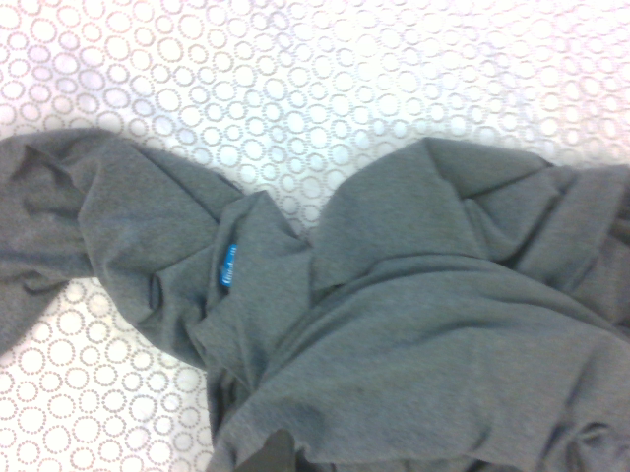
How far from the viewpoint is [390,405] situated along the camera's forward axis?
1.177 ft

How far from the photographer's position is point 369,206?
0.42 m

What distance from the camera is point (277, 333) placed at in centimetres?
38.7

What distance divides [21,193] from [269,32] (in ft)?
0.71

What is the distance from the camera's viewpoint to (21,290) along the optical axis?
392 mm

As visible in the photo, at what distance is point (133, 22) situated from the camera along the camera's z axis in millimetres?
447

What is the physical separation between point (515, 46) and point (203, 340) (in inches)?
13.84

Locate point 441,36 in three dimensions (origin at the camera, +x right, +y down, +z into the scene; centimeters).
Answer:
(10.4, -16.1, 49.8)

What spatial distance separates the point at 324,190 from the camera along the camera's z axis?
460 mm

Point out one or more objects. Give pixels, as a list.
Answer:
- blue tag (227, 265)

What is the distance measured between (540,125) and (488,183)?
87 millimetres

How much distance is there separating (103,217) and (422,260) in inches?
8.51

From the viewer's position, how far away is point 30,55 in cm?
43.1

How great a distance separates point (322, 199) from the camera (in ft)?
1.50

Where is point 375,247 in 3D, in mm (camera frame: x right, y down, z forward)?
(41, 12, 417)
